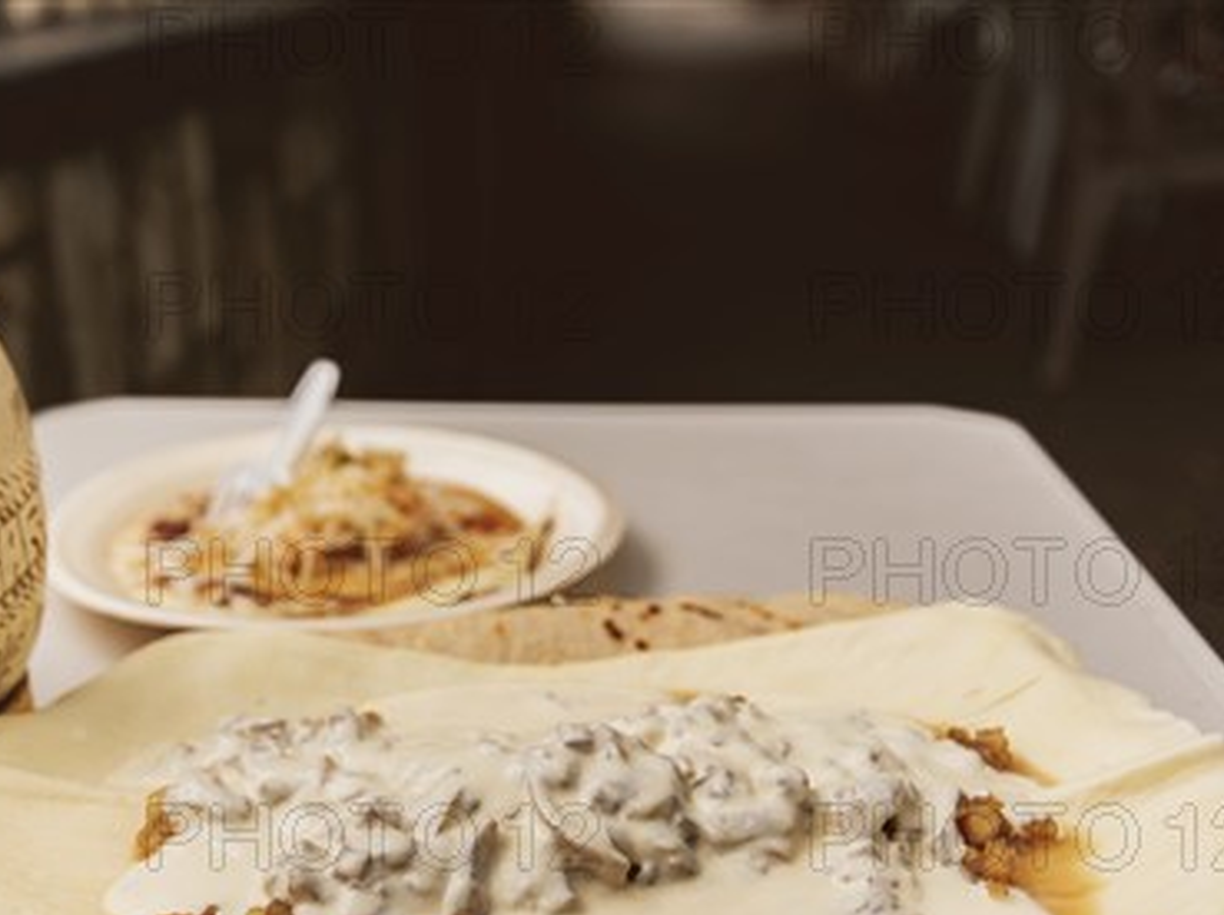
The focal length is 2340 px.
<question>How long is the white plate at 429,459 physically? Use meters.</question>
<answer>about 0.15 meters</answer>
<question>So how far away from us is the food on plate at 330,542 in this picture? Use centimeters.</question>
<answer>about 60 centimeters</answer>
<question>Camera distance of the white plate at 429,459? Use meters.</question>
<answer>about 0.68 meters</answer>
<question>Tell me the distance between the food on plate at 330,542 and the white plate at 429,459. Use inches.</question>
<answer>about 3 inches</answer>
